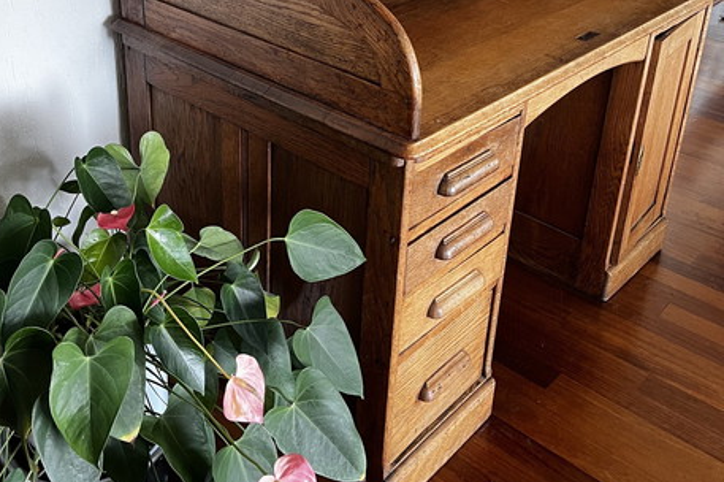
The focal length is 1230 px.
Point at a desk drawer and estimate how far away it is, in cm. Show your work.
Position in the image: (439, 371)
Endpoints: (385, 459), (498, 284)
Size in the image = sqrt((498 - 385)^2 + (459 - 284)^2) = 208 px
Real size: about 34.1 cm
Distance from the camera = focal length * real size / size in the image = 1230 * 34.1 / 208 = 201.6 cm
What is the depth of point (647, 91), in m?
2.349
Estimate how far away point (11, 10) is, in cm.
199.4
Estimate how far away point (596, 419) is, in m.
2.209
